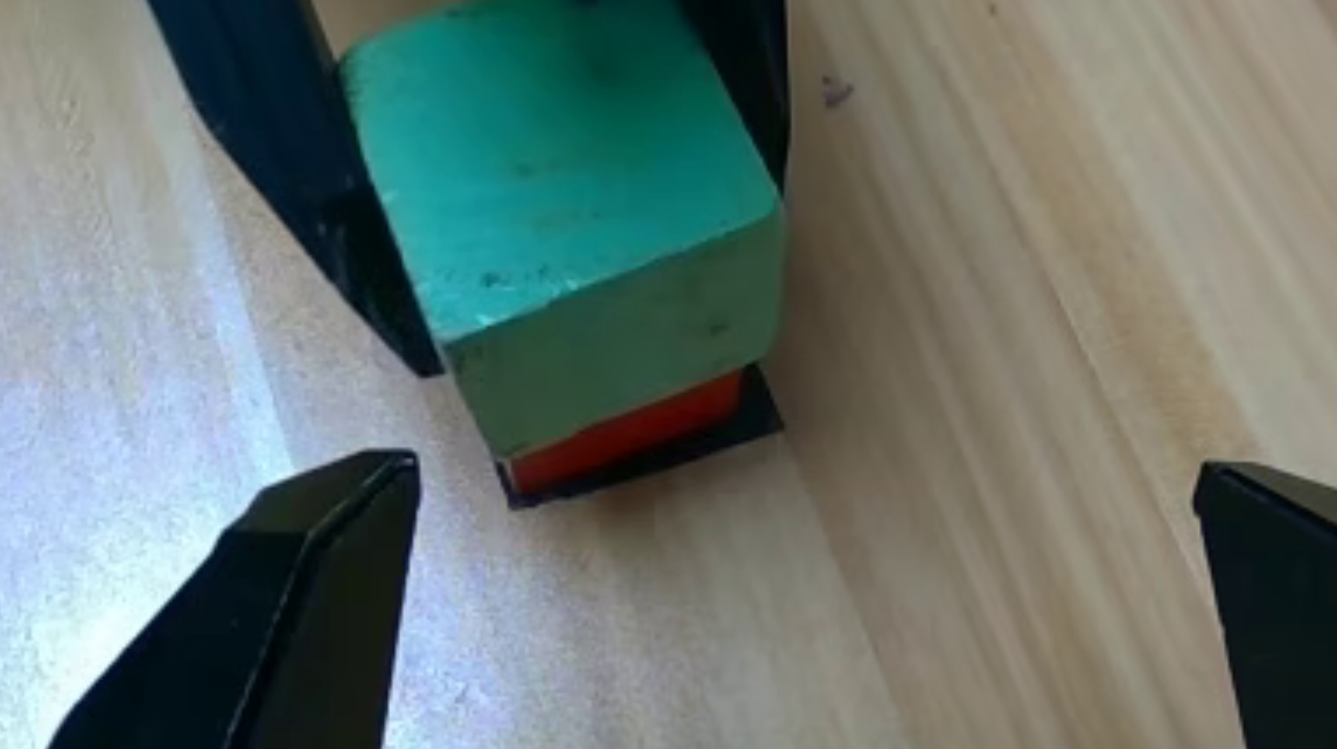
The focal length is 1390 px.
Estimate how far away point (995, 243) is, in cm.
25.5
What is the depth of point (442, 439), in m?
0.233
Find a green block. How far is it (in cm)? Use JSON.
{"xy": [565, 173], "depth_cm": 15.6}
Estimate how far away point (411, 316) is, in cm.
16.8
